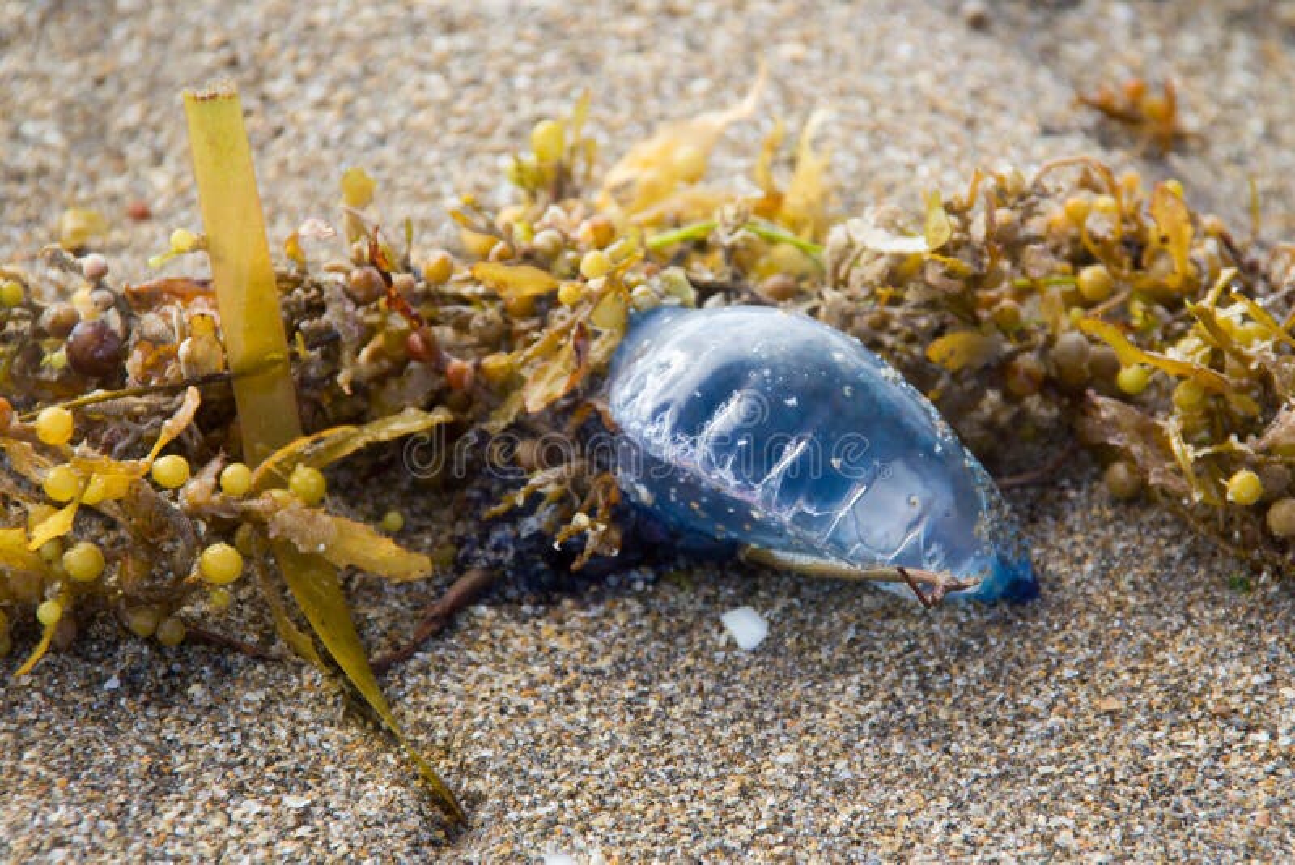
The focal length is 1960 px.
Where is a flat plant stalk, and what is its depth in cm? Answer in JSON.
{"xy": [269, 370], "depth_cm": 34.3}
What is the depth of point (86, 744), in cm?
31.8
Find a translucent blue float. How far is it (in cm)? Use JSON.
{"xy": [806, 455], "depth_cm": 33.3}
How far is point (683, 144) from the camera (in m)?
0.410
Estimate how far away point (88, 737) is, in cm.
31.9
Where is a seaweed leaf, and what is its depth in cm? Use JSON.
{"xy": [347, 543], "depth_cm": 33.1}
